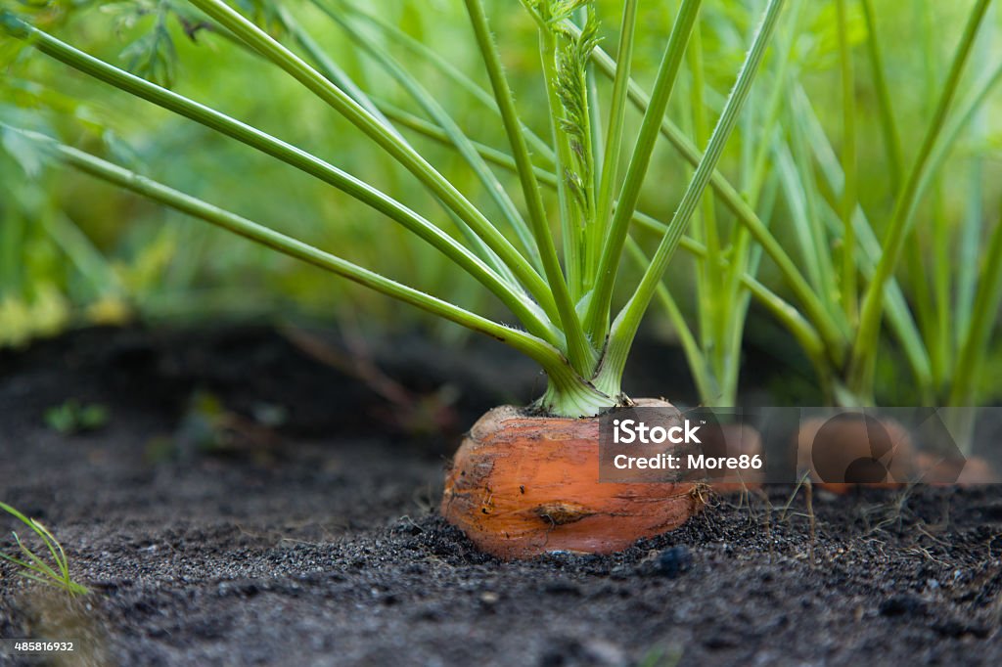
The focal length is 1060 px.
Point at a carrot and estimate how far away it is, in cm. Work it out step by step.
Position in the image: (552, 489)
Endpoints: (448, 472), (697, 511)
Size in pixels = √((697 - 448)² + (511 - 472)²) = 252 px
Physical size ≈ 4.5 cm
Depth = focal length · physical size / size in pixels = 1060 · 4.5 / 252 = 18.9 cm
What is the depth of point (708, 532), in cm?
19.2
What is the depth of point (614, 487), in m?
0.19
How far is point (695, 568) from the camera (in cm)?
17.2
